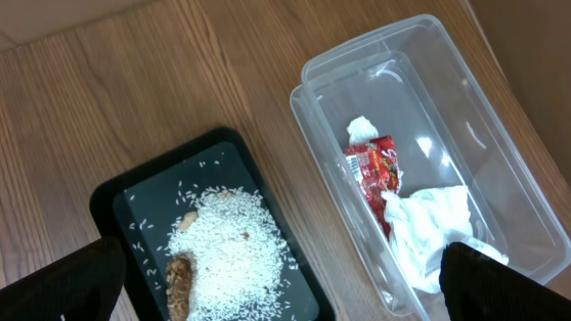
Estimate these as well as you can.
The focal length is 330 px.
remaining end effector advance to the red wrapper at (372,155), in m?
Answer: about 0.286 metres
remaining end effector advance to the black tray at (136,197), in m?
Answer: about 0.256 metres
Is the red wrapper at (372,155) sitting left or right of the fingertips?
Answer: right
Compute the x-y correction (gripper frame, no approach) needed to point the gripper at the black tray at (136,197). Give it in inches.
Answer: left 7.1 inches; down 6.7 inches
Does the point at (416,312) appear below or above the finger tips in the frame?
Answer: below
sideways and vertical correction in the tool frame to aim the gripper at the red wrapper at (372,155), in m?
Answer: right 0.108 metres; down 0.127 metres
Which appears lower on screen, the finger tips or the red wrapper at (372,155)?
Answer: the finger tips
